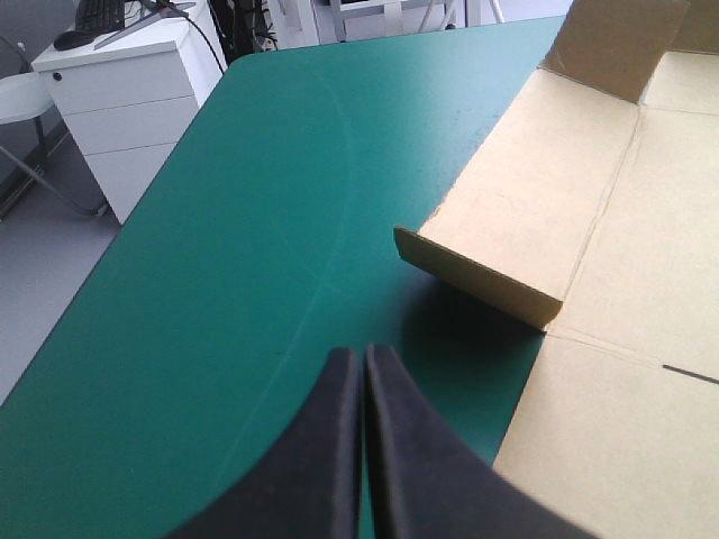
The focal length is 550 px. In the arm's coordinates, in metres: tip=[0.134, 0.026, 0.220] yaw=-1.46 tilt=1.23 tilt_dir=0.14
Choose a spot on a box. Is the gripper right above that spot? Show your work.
Box: at (628, 258)
Where the gripper would land: below the image
Error right in the image ≈ 0.163 m
Error up in the image ≈ 0.193 m
Image right, in the arm's axes = (cos(yaw), sin(yaw)) = (cos(-1.46), sin(-1.46)) = (0.111, -0.994)
Image up, in the arm's axes = (-sin(yaw), cos(yaw)) = (0.994, 0.111)
Move = error right × image right + error up × image up = 0.163 × (0.111, -0.994) + 0.193 × (0.994, 0.111) = (0.210, -0.141) m
New position = tip + move = (0.134, 0.026) + (0.210, -0.141) = (0.344, -0.115) m
Length of the move = √(0.210² + (-0.141)²) = 0.253 m
Lined up (within 0.02 m)? 0.253 ≥ 0.02, so no
